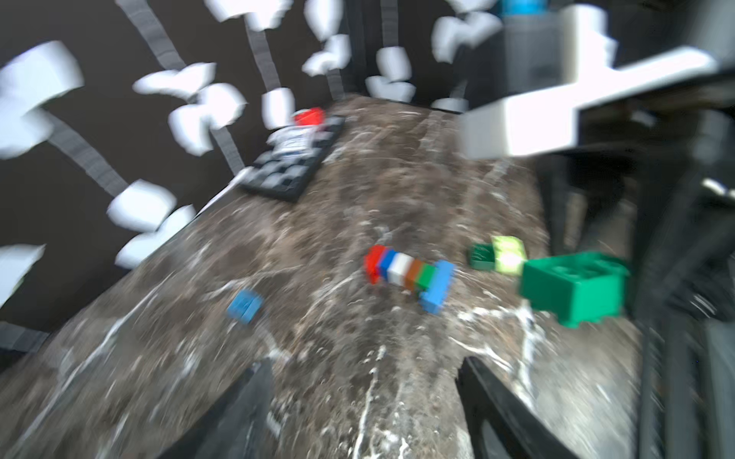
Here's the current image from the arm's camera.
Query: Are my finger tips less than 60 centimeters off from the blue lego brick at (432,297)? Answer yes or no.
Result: yes
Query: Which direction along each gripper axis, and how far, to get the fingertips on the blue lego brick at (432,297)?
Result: 9.3 centimeters right, 14.3 centimeters down, 19.4 centimeters forward
